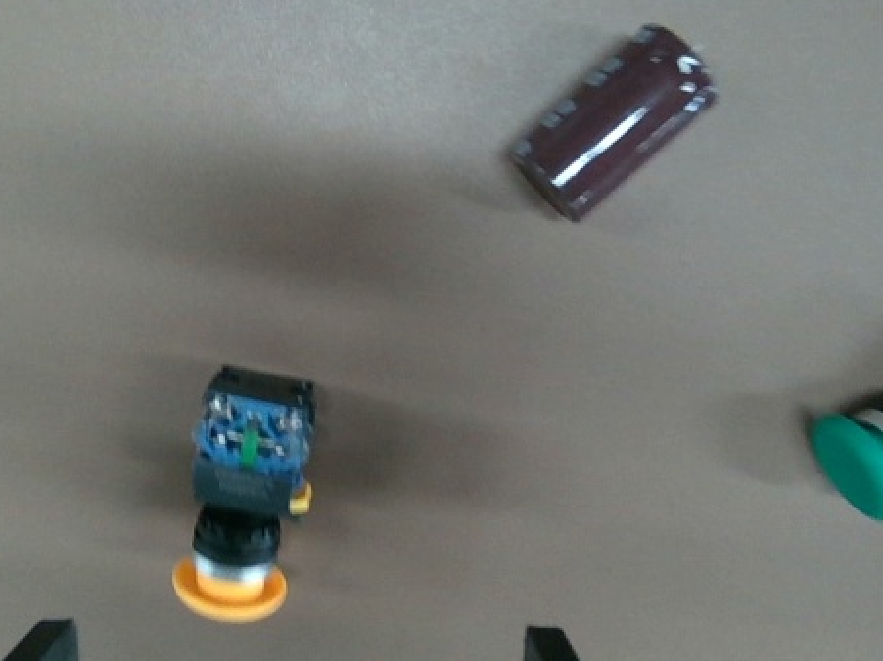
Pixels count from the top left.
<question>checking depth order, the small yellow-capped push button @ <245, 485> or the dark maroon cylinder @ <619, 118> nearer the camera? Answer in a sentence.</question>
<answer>The dark maroon cylinder is closer.</answer>
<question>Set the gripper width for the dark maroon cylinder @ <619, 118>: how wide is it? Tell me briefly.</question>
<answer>Somewhere near 3.1 centimeters.</answer>
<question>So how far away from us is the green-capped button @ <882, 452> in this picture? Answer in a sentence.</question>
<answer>It's 23.8 centimeters away.</answer>
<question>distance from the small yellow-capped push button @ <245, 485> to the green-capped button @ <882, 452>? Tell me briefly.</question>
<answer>Somewhere around 20.2 centimeters.</answer>
